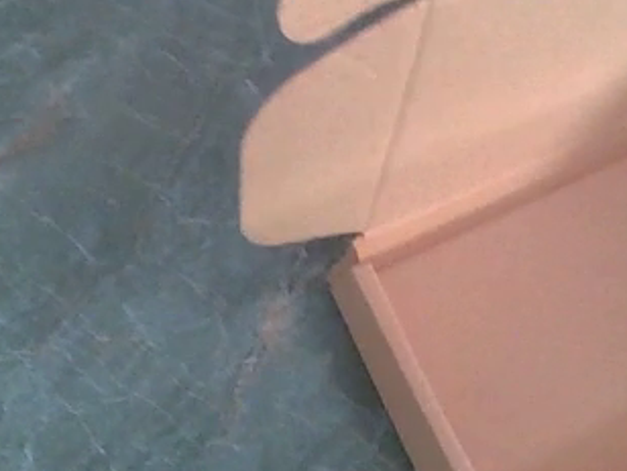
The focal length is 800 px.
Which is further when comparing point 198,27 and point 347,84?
point 198,27

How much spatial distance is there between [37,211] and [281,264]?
3.12 inches

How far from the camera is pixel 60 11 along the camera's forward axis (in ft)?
0.899

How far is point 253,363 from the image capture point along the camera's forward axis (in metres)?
0.257

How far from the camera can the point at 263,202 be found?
180 mm

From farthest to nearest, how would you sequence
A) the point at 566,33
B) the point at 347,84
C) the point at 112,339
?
the point at 112,339, the point at 566,33, the point at 347,84

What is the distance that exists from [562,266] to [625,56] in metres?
0.096

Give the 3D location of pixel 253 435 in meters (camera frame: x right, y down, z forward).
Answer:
(-0.018, 0.061, 0.252)

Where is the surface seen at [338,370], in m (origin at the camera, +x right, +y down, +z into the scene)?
(0.009, 0.043, 0.261)

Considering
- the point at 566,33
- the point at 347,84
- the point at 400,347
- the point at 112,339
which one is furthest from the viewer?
the point at 112,339

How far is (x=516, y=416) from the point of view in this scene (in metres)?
0.266

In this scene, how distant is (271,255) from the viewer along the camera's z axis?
10.48 inches

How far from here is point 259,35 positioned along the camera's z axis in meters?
0.285

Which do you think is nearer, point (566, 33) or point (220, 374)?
point (566, 33)

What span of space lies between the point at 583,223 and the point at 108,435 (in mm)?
176

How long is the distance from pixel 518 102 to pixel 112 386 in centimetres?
14.5

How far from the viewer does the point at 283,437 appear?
0.253m

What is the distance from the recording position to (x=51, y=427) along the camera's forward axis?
9.55 inches

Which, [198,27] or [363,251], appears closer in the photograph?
[363,251]

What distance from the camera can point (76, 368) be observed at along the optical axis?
0.812 feet

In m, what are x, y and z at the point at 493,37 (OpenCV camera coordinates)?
(0.038, -0.041, 0.163)

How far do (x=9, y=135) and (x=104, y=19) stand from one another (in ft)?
0.171

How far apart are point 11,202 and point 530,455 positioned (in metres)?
0.185
